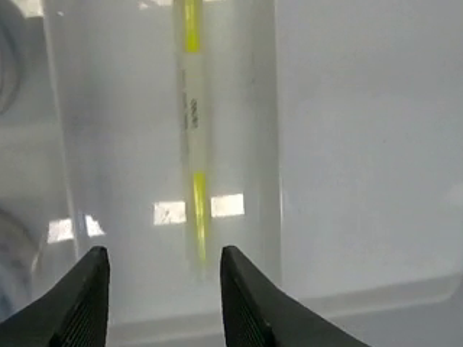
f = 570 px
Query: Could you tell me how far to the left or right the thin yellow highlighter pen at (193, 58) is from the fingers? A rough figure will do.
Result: Best guess: 1 centimetre to the right.
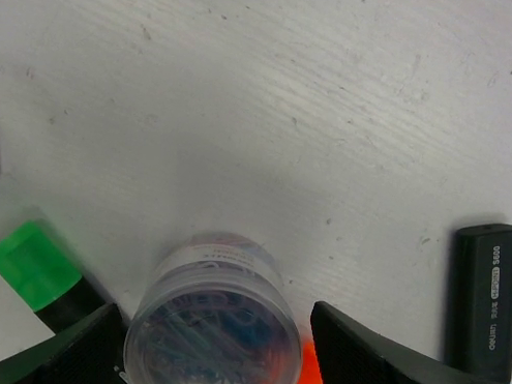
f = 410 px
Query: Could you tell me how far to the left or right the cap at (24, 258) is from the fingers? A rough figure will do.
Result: Best guess: 8 centimetres to the left.
